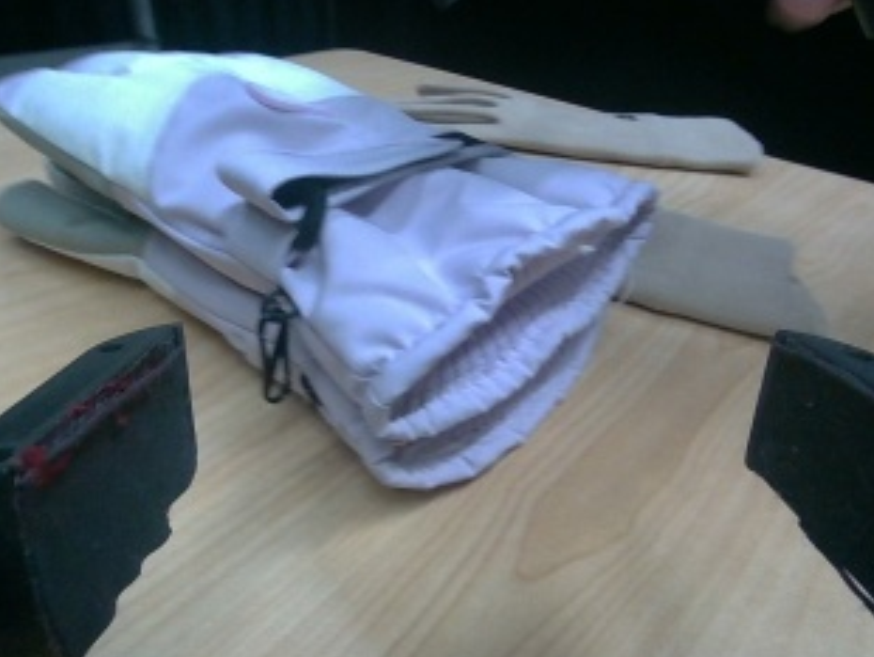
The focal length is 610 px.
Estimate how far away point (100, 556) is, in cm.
7.0
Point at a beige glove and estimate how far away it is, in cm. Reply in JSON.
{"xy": [517, 119], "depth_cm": 40.2}
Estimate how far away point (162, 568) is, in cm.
14.2
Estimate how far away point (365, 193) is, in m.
0.17
